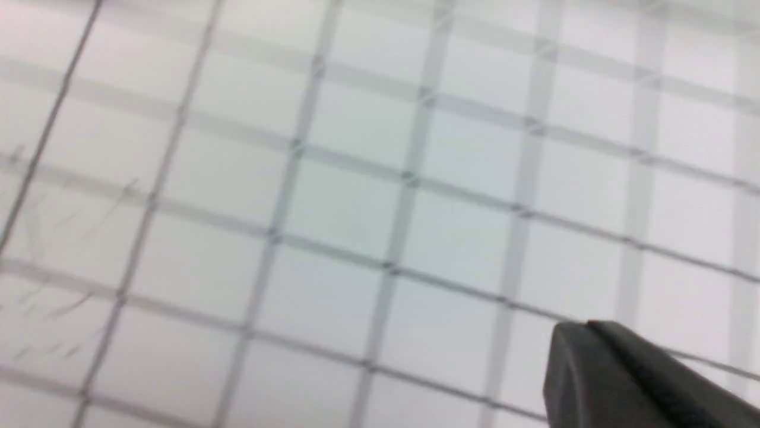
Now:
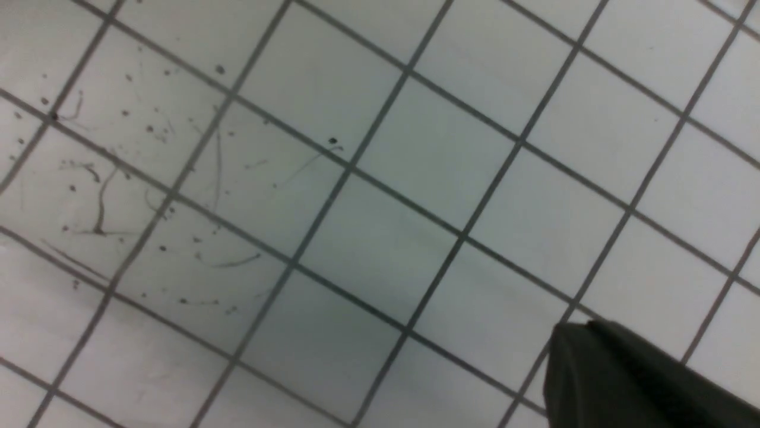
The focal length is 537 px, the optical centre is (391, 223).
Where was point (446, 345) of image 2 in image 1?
[282, 333]
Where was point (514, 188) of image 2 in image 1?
[311, 181]
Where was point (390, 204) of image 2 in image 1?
[203, 220]
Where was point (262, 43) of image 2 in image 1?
[61, 113]
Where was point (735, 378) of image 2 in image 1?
[554, 296]
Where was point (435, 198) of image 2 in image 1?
[242, 206]
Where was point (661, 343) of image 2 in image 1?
[477, 282]
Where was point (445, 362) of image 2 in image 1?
[285, 349]
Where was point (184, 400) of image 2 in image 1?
out of view
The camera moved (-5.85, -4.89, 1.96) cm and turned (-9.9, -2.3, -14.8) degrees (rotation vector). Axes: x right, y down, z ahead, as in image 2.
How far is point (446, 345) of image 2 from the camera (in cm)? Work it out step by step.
In image 1: (282, 333)
Lens distortion: small
Without the rotation = (282, 333) rotated by (9.9, 2.3, 14.8) degrees = (294, 211)
Parallax in x = 294 − 446 = -152 px
Pixels from centre = 294 − 391 = -97 px
Depth = (focal length × move right − pixels from centre × move ahead) ÷ parallax = (537 × (-5.85) − (-97) × 1.96) ÷ (-152) = (-3141.45 − (-190.12)) ÷ (-152) = -2951.33 ÷ (-152) = 19.4 cm
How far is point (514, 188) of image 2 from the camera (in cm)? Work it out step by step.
In image 1: (311, 181)
Lens distortion: small
Without the rotation = (311, 181) rotated by (9.9, 2.3, 14.8) degrees = (356, 70)
Parallax in x = 356 − 514 = -158 px
Pixels from centre = 356 − 391 = -35 px
Depth = (focal length × move right − pixels from centre × move ahead) ÷ parallax = (537 × (-5.85) − (-35) × 1.96) ÷ (-158) = (-3141.45 − (-68.6)) ÷ (-158) = -3072.85 ÷ (-158) = 19.4 cm
